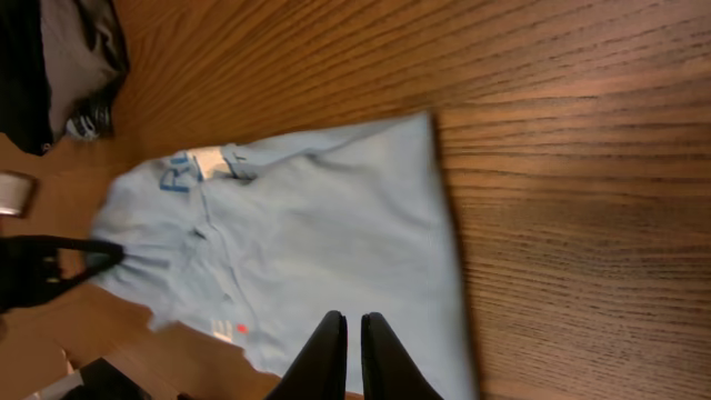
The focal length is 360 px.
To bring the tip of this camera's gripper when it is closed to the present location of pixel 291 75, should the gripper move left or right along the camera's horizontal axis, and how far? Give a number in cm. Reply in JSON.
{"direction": "left", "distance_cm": 4.3}

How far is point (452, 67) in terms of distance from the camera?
0.617ft

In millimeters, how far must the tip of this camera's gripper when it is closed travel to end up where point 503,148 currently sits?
132

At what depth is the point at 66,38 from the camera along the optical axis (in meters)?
0.364

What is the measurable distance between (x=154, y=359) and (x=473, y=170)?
620 mm

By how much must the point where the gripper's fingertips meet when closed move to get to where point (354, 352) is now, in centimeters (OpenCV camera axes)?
(0.2, 8.3, 18.1)

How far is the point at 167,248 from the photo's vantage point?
39.8cm

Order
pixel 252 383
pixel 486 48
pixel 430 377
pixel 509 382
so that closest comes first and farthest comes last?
pixel 486 48 < pixel 509 382 < pixel 430 377 < pixel 252 383

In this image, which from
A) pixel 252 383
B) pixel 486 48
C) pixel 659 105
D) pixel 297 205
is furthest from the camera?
pixel 252 383

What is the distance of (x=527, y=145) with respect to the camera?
0.577ft

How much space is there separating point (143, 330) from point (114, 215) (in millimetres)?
263

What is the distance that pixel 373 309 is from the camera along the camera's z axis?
259mm

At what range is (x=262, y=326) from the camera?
347 mm

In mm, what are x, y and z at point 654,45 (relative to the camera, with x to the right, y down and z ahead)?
(119, -60, 140)

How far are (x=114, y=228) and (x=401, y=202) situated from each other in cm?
36.2

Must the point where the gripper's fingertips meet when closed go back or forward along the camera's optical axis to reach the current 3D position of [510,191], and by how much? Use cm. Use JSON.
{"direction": "forward", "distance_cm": 9.1}

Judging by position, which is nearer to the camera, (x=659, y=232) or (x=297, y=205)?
(x=659, y=232)

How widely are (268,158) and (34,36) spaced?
308 mm

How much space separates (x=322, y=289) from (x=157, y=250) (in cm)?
22.9

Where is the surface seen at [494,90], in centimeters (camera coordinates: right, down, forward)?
(7.1, -5.4, 17.8)

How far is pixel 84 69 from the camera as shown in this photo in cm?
37.9

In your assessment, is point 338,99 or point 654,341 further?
point 338,99

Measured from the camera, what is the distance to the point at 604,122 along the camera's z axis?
15.5cm

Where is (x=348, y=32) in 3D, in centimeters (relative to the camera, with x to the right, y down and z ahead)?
(-0.2, -10.2, 22.1)

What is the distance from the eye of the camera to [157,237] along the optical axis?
1.303 ft

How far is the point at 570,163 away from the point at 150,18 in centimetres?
38.5
